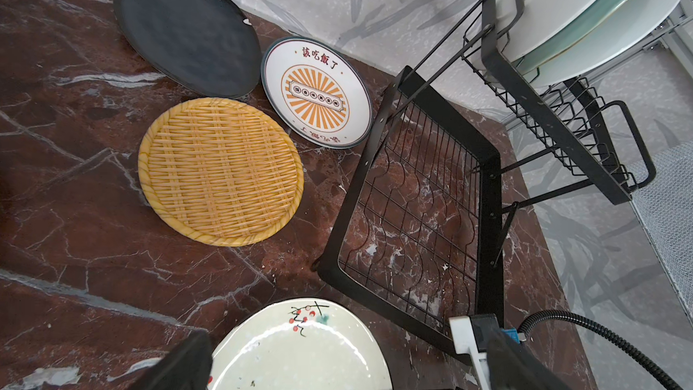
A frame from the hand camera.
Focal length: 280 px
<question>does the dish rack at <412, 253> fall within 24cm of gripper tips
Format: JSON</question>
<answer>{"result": false}</answer>
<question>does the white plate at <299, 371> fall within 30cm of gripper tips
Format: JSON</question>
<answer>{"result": true}</answer>
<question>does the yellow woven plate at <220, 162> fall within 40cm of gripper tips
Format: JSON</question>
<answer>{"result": true}</answer>
